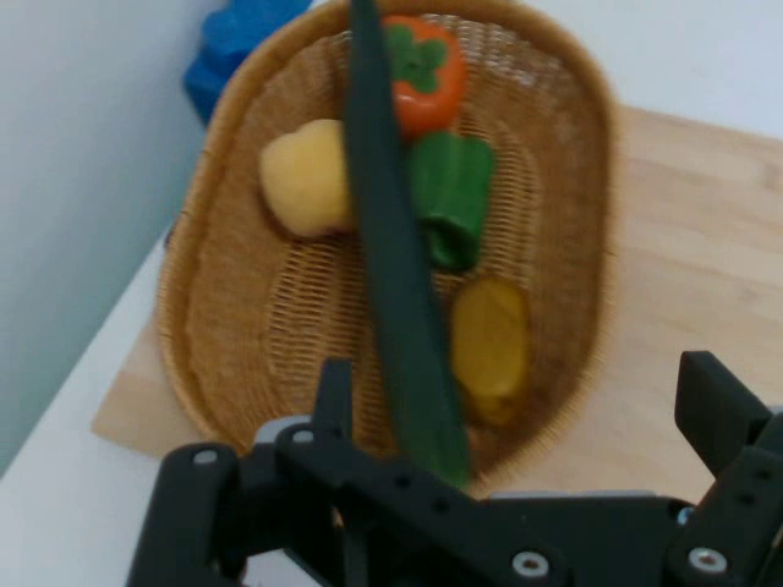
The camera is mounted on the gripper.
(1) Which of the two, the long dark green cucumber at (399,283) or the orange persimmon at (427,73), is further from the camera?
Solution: the orange persimmon
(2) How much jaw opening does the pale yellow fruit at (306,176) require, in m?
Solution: 0.056 m
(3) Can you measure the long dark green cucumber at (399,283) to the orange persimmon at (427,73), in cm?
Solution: 18.0 cm
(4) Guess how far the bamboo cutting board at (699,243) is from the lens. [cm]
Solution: 50.5 cm
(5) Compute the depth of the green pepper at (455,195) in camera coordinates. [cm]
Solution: 46.0 cm
